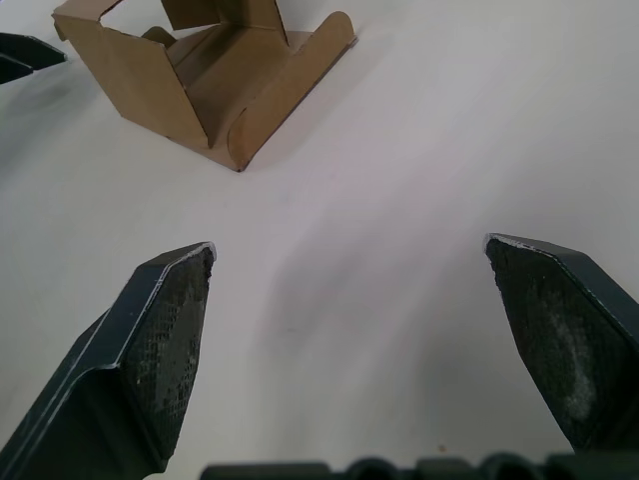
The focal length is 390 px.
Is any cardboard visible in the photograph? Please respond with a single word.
Yes
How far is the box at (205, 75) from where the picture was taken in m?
~0.233m
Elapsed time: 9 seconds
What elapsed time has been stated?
The stated elapsed time is 9 seconds.
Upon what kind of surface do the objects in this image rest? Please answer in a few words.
A plain white surface
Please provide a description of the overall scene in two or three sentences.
Two dark gripper fingers extend into the view from the lower left and lower right, with an empty space between them. An open brown cardboard box lies near the top left on a pale surface, and part of another dark object is visible at the left edge.
